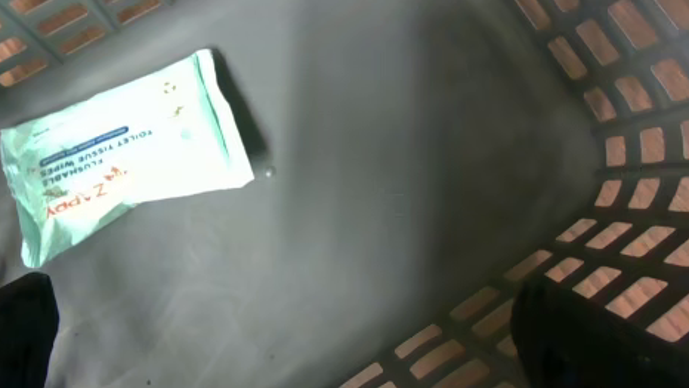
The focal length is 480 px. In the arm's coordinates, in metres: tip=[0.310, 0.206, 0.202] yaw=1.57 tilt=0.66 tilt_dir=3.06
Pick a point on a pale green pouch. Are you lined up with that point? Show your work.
Pale green pouch: at (139, 145)
Spot straight below the gripper: (259, 254)
Error right in the picture: about -0.064 m
Error up in the picture: about 0.057 m
Picture right, in the arm's axes = (cos(yaw), sin(yaw)) = (cos(1.57), sin(1.57)) = (0.001, 1.000)
Picture up, in the arm's axes = (-sin(yaw), cos(yaw)) = (-1.000, 0.001)
Move = error right * picture right + error up * picture up = -0.064 * (0.001, 1.000) + 0.057 * (-1.000, 0.001) = (-0.057, -0.064) m
Goal = tip + move = (0.310, 0.206) + (-0.057, -0.064) = (0.253, 0.142) m
Distance to move = sqrt((-0.057)^2 + (-0.064)^2) = 0.086 m
Lined up (within 0.02 m)? 0.086 >= 0.02, so no
